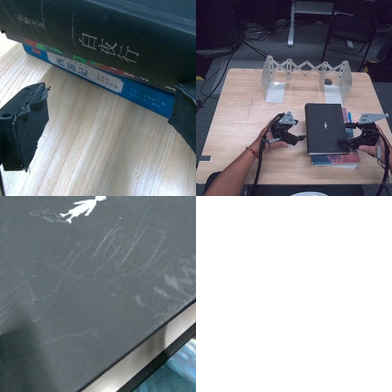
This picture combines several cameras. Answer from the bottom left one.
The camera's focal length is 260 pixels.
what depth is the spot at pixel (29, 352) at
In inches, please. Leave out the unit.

3.5

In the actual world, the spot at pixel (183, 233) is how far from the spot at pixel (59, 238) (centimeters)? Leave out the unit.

6.0

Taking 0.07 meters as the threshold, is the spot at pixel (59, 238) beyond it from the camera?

Yes

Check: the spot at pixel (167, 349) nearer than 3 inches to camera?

No

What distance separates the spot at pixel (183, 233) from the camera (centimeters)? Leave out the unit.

12.2

